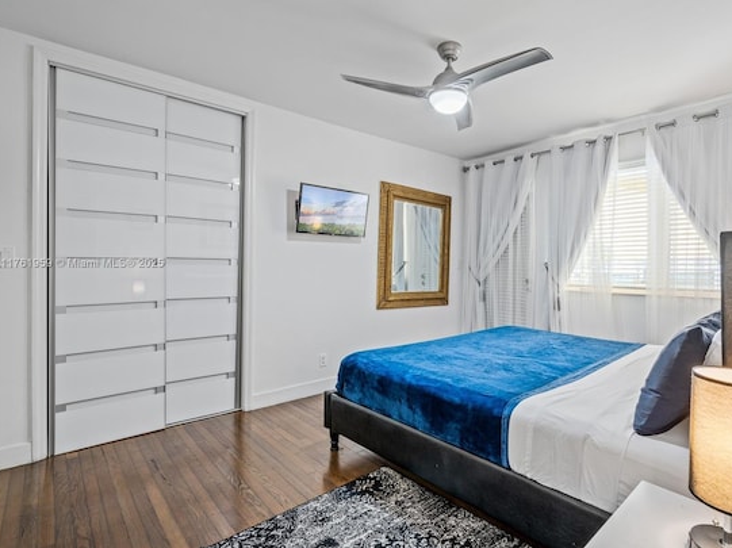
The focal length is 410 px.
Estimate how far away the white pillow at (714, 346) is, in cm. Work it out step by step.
Edges: (719, 329), (719, 366)
Real size ≈ 14.4 cm
Apparent size = 366 − 329 = 37 px
Depth = focal length × real size ÷ apparent size = 410 × 14.4 ÷ 37 = 159.6 cm
